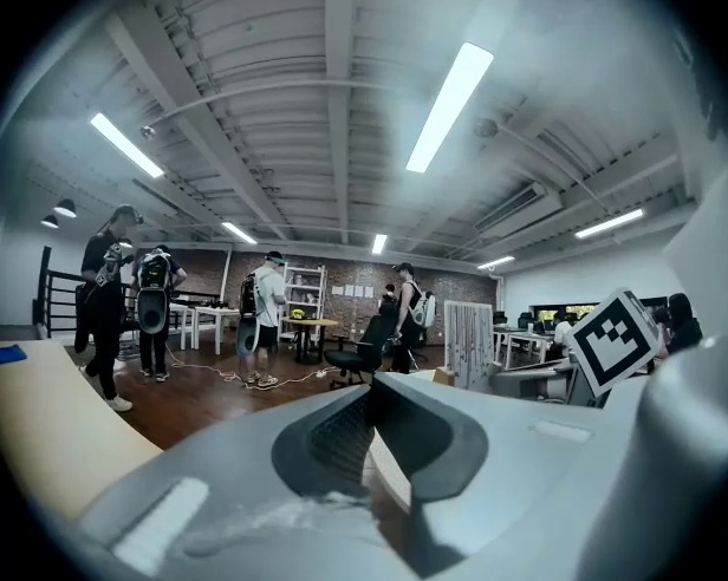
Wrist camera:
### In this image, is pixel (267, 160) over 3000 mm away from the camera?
No

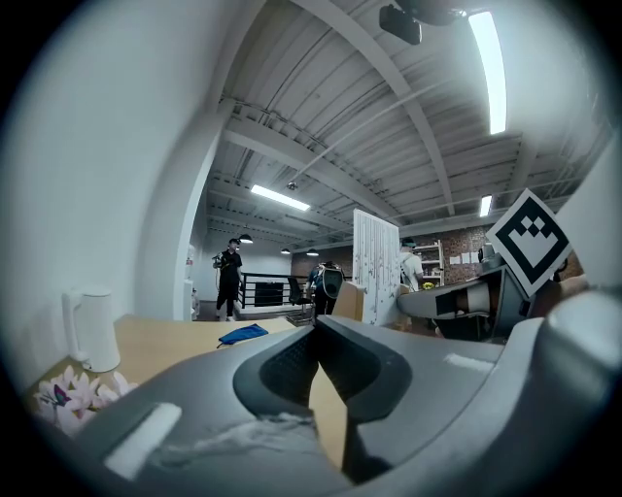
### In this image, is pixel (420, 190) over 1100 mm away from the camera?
Yes

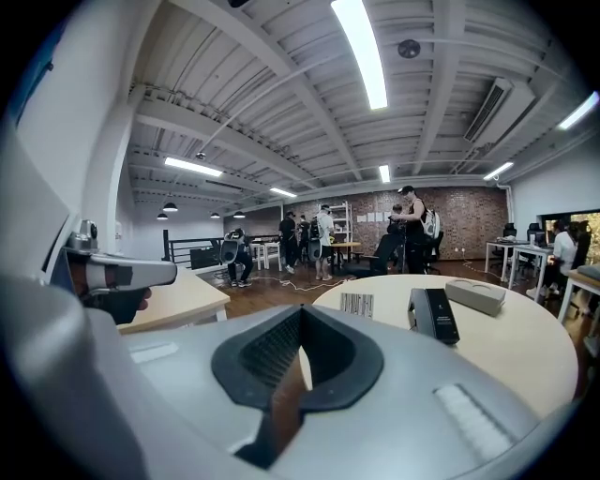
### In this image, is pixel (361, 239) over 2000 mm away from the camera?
Yes

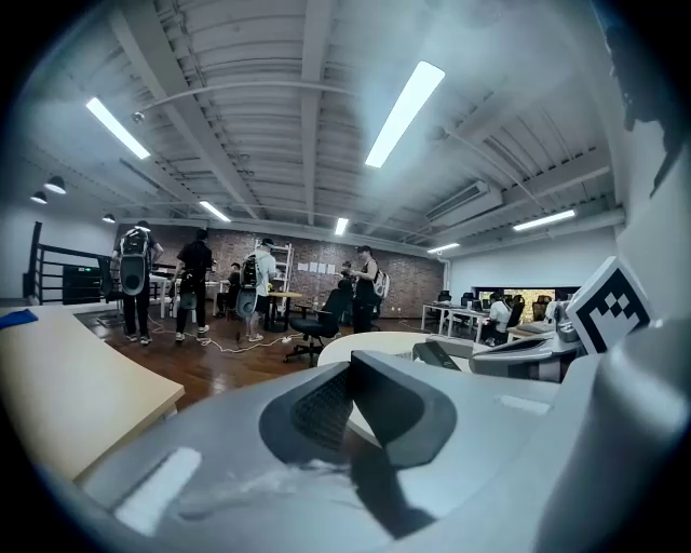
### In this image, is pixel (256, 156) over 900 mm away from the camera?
Yes

